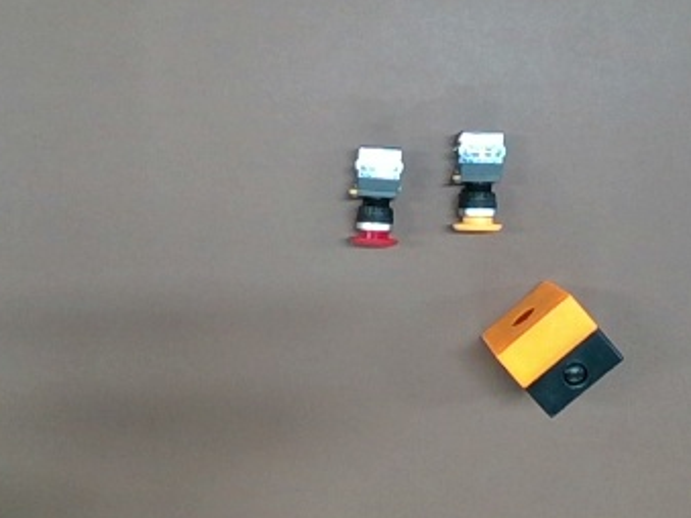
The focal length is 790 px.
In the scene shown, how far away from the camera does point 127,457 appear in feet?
2.217

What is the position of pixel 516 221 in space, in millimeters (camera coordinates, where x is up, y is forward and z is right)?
(30, 647, 139)

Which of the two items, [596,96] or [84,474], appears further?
[84,474]

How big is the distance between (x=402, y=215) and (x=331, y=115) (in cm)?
9.9

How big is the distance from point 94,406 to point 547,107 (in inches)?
17.79

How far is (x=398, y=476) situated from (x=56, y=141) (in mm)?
401

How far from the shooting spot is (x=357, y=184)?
0.618 meters

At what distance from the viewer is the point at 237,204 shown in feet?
2.123

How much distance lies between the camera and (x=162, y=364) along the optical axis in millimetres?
665

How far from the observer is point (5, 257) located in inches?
25.74

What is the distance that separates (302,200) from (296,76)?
3.91 inches

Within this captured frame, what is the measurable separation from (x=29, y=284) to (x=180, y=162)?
0.165 meters

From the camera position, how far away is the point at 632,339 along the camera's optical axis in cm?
65.9

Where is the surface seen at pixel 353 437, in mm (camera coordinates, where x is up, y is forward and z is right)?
(-153, 672, 7)

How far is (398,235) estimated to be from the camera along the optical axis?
65.0 cm

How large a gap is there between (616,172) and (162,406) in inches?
16.73

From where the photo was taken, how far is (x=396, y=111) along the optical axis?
0.636 m

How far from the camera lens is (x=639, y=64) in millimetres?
630

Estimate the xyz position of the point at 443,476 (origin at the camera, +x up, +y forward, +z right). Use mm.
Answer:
(-187, 677, 84)
